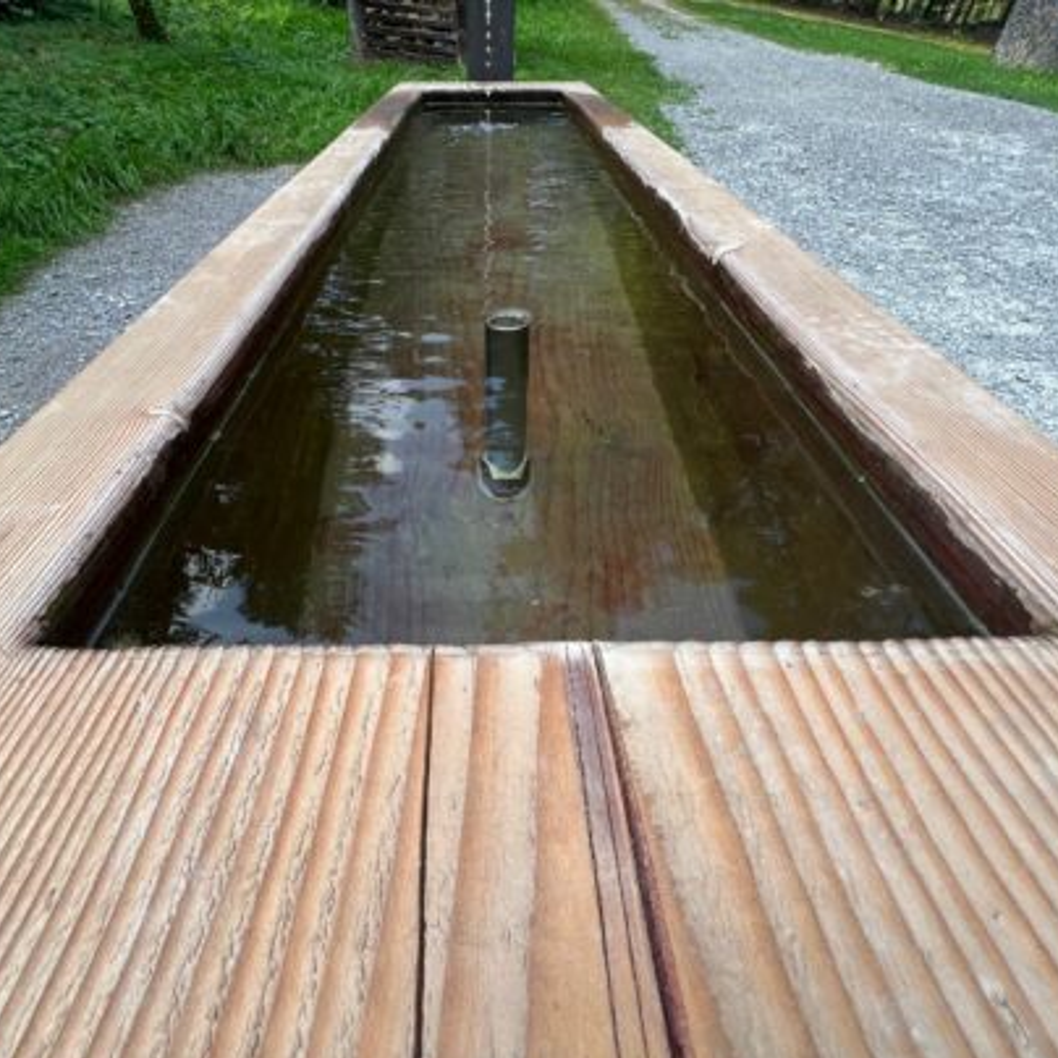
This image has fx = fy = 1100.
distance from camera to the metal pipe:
114 cm
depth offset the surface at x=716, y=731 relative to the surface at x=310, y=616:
-32 cm
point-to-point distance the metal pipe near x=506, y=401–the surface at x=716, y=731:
61 cm
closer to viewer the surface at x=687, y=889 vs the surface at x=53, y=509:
the surface at x=687, y=889
